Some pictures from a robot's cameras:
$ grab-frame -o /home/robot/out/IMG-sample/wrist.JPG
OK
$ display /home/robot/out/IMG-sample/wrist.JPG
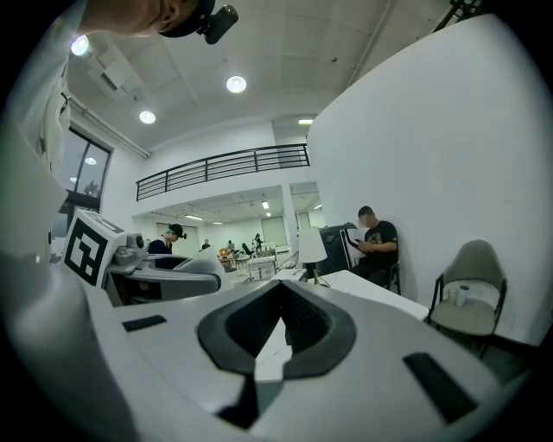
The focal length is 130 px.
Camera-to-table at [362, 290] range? 0.58 m
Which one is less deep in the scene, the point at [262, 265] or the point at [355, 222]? The point at [355, 222]
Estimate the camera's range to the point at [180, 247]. 5.67 m
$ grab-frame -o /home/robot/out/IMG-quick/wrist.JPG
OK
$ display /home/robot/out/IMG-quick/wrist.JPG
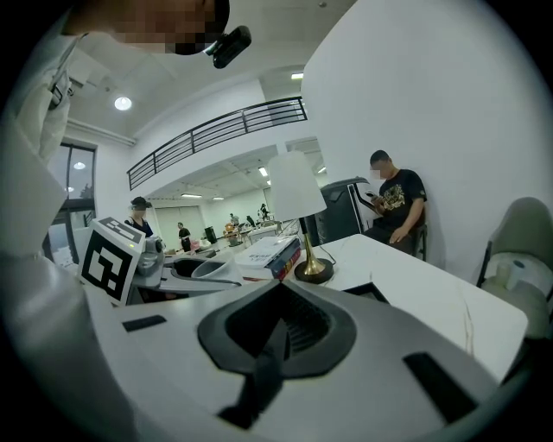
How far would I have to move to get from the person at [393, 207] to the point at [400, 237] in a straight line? 0.30 m
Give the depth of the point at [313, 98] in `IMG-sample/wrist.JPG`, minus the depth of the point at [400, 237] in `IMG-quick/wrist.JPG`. 3.15 m
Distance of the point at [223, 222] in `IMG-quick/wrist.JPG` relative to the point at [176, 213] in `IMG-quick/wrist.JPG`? 2.42 m
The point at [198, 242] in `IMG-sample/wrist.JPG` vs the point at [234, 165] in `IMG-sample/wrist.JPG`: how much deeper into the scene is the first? 2.69 m
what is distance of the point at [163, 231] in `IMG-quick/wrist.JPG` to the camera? 4.58 m
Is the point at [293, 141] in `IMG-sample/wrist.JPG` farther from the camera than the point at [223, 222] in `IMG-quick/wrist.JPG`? No
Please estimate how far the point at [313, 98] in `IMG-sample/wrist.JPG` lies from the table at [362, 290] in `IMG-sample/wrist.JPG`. 6.04 m
